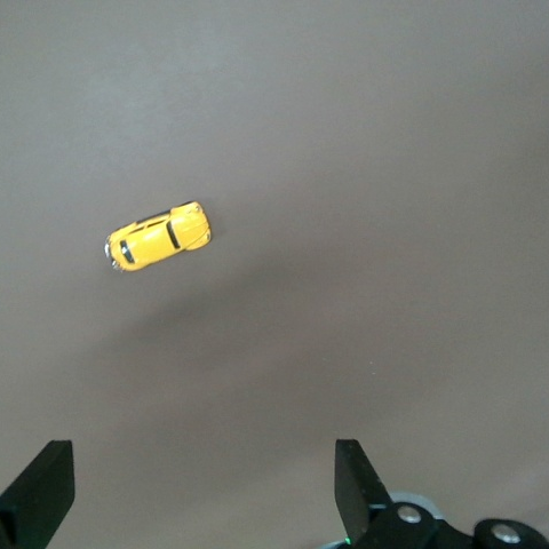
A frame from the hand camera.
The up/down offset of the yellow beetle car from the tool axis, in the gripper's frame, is 3.0 inches up.
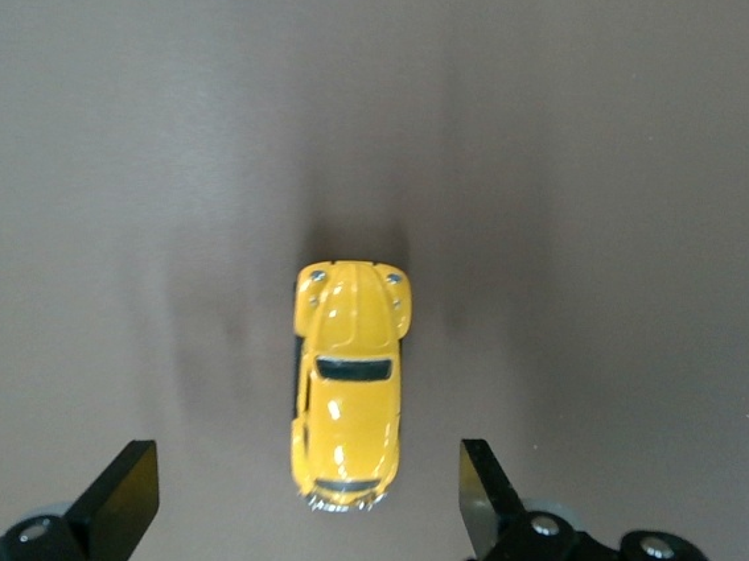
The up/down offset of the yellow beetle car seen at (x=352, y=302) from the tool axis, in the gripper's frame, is 1.6 inches up.
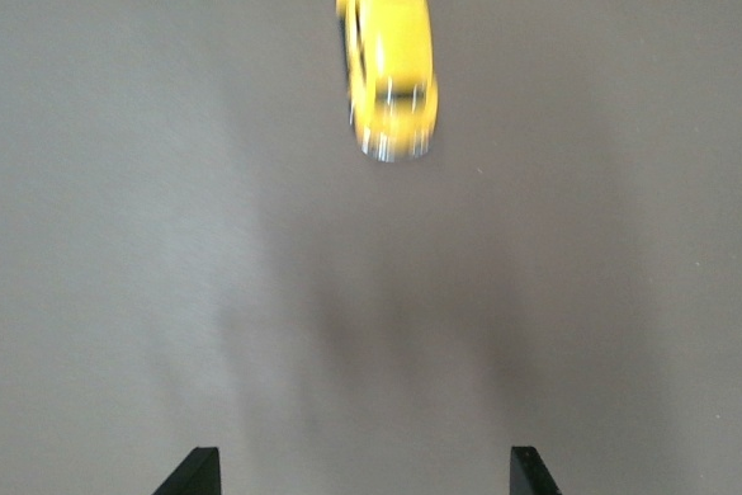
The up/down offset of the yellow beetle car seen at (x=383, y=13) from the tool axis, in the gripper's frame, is 7.0 inches up.
